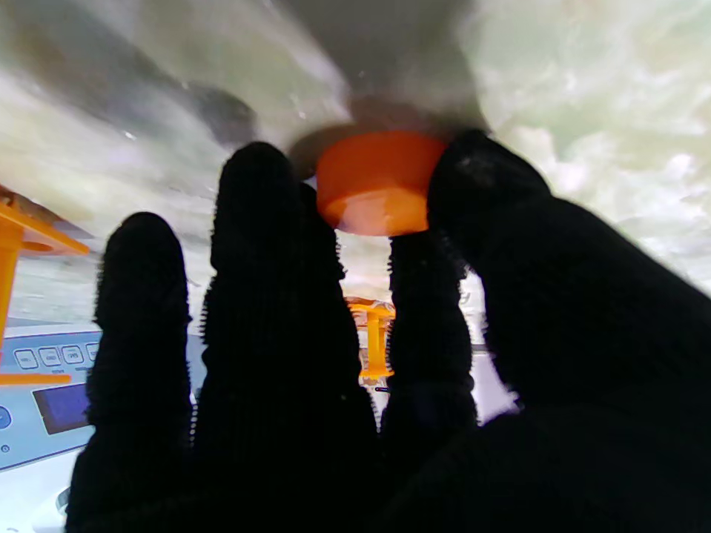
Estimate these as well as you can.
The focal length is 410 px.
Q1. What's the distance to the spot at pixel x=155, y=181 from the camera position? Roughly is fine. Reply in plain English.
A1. 11 centimeters from the camera.

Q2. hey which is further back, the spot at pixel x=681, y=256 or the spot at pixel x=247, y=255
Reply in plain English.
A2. That's the spot at pixel x=681, y=256.

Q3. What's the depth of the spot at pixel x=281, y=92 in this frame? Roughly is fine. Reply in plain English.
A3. Somewhere near 7 centimeters.

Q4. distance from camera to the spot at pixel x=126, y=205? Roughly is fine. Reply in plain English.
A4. 12 centimeters.

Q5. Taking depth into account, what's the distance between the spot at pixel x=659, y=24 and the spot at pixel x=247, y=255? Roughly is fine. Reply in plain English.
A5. Around 8 centimeters, point to point.

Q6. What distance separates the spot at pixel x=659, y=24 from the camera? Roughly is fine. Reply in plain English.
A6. It's 6 centimeters away.

